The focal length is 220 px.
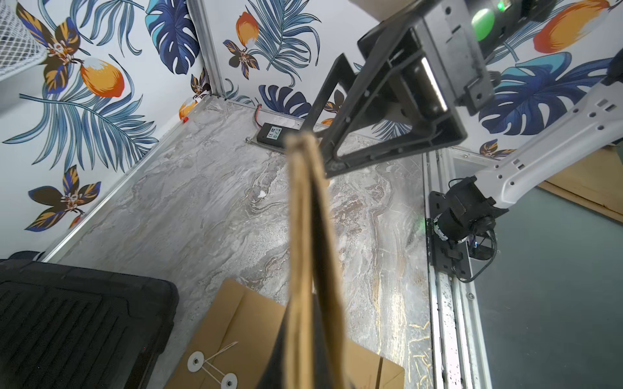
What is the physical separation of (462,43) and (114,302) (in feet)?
1.542

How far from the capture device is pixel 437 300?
427 millimetres

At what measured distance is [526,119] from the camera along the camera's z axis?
0.572 m

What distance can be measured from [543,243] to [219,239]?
2.443ft

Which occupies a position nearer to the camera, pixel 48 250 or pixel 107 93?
pixel 48 250

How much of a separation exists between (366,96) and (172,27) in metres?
0.697

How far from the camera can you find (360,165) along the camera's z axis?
148 mm

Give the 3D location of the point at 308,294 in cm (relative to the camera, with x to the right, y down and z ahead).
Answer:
(0.1, 4.4, 9.3)

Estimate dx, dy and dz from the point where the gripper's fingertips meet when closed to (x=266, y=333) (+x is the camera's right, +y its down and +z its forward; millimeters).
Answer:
(-69, 188, 277)

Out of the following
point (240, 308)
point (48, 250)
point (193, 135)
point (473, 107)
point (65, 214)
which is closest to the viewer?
point (473, 107)

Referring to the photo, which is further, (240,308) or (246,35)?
(246,35)

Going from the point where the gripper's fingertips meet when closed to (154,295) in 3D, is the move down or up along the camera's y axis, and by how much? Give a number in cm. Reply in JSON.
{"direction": "down", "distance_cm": 10.5}

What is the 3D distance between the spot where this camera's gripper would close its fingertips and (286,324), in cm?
2.3

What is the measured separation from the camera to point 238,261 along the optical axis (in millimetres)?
437

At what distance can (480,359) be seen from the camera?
0.372 meters

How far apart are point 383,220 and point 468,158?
1.256 feet

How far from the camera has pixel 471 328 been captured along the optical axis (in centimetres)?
39.9

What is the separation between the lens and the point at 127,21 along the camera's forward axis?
0.472 metres

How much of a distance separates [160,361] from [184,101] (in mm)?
647

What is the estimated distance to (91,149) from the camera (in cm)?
46.8

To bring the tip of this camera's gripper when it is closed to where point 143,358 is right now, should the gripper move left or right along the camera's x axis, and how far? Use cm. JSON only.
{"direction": "left", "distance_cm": 21.9}

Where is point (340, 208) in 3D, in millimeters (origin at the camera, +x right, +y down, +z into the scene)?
(83, 56, 531)

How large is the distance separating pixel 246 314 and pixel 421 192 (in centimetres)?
49.5

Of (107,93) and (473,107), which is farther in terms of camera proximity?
(107,93)

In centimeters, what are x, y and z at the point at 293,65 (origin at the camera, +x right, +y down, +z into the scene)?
(-4.2, -34.1, 66.8)

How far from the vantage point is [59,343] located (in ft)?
0.928

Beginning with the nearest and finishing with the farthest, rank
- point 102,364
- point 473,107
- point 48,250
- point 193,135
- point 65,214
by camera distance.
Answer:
point 473,107, point 102,364, point 48,250, point 65,214, point 193,135
